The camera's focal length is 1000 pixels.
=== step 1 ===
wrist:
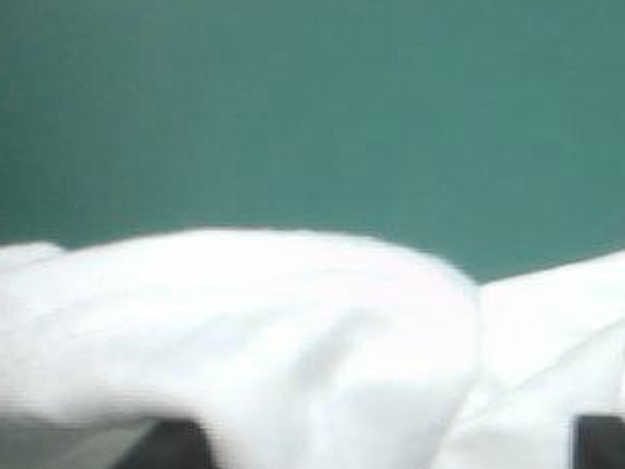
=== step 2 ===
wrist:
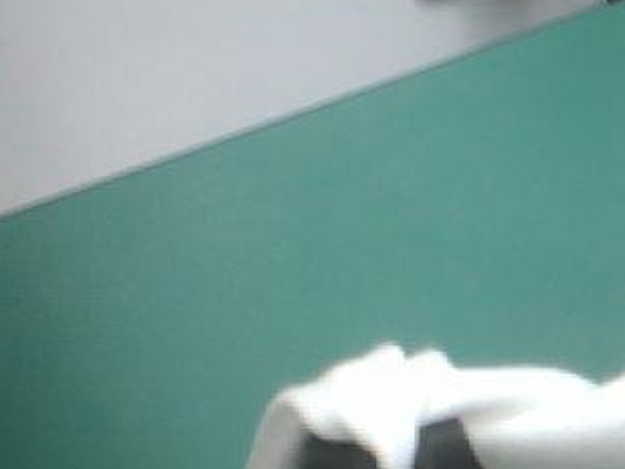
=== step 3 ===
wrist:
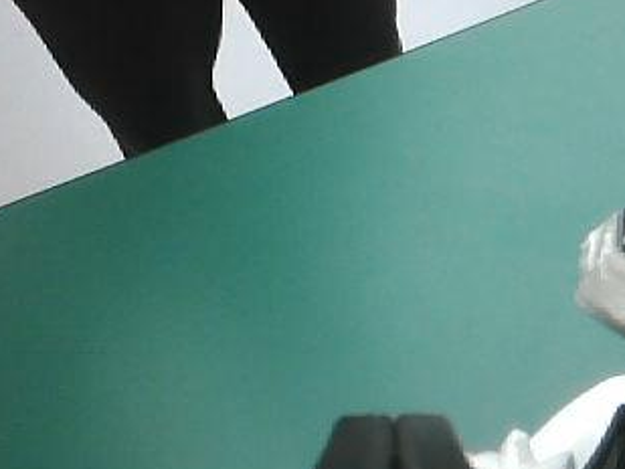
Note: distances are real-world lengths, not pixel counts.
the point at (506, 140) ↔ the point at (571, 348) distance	16.4 centimeters.
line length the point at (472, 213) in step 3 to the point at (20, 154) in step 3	137.3 centimeters.
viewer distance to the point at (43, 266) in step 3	64.7 centimeters.
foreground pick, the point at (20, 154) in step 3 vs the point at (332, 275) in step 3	The point at (332, 275) in step 3.
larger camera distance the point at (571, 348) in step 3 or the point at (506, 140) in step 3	The point at (506, 140) in step 3.
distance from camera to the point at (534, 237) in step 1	25.3 centimeters.
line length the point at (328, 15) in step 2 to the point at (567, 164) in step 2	142.2 centimeters.
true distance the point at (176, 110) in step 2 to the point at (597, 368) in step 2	140.9 centimeters.
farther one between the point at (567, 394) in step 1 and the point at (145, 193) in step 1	The point at (145, 193) in step 1.
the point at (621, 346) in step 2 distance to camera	54.7 centimeters.
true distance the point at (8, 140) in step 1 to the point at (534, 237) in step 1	13.7 centimeters.
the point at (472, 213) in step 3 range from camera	63.5 centimeters.
